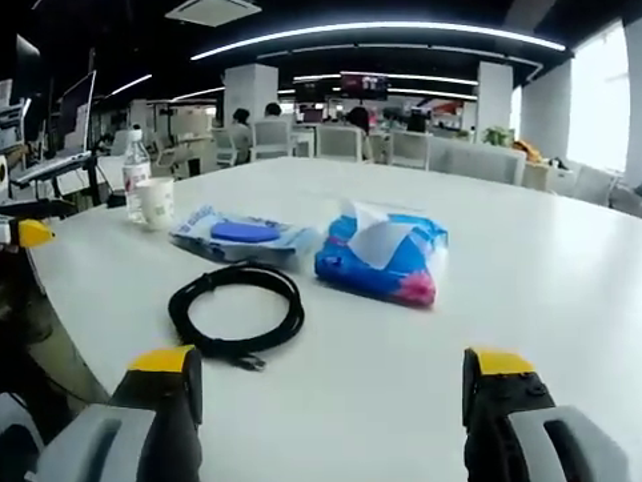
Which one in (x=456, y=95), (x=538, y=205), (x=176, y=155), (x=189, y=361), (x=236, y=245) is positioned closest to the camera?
(x=189, y=361)

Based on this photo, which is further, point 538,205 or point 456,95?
point 456,95

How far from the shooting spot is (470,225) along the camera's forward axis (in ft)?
1.620

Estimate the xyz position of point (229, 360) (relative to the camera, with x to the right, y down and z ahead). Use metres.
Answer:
(-0.071, 0.094, 0.199)

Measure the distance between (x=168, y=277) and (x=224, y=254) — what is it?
7.9 centimetres

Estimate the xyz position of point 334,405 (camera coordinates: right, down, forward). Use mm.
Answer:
(9, 110, 166)

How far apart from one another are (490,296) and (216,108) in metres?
5.808

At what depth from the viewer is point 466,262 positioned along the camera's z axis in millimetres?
352

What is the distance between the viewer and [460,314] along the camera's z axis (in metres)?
0.251

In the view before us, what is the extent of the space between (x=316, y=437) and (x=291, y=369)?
6.1 cm

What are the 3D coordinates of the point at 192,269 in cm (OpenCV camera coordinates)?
(-16.1, 3.7, 32.6)

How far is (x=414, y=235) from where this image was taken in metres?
0.281

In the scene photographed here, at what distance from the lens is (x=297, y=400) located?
0.169 metres

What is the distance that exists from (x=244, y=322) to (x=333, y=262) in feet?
0.370

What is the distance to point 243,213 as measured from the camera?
1.738ft

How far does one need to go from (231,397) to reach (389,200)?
0.561m

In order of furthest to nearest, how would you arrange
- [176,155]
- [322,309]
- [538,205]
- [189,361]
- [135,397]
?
[176,155]
[538,205]
[322,309]
[189,361]
[135,397]

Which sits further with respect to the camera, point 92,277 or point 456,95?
point 456,95

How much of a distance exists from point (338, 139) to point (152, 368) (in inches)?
126.70

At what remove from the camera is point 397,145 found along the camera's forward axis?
10.570 ft

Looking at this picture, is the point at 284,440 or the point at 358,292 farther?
the point at 358,292

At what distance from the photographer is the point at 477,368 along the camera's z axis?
3.31 inches

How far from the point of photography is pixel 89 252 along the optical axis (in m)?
0.346
